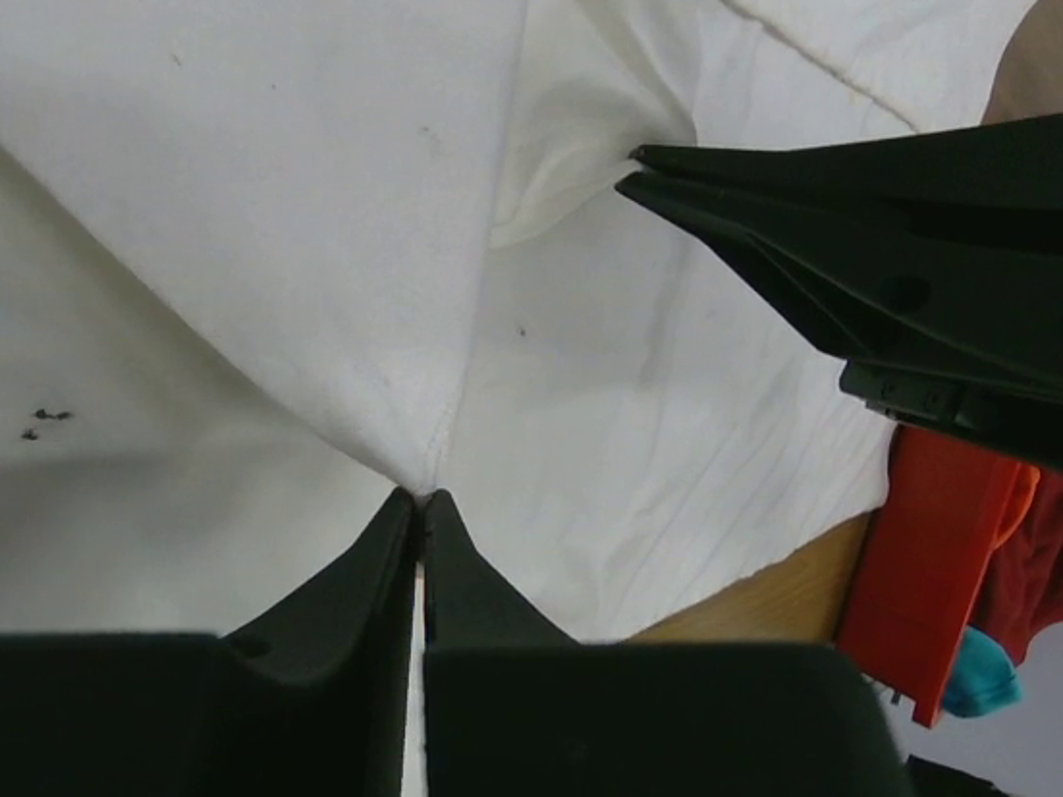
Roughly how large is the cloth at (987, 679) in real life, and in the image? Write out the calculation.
Physical size ≈ 5.3 cm
Edge pixels: (976, 716), (999, 645)
Size in the image = sqrt((999 - 976)^2 + (716 - 645)^2) = 75 px
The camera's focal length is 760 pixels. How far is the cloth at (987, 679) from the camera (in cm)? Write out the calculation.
Depth = focal length * physical size / size in the image = 760 * 5.3 / 75 = 53.7 cm
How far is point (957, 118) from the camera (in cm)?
45.1
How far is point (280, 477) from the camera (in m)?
0.180
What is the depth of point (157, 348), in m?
0.150
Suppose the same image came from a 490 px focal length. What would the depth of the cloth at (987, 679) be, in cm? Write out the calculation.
Depth = focal length * physical size / size in the image = 490 * 5.3 / 75 = 34.6 cm
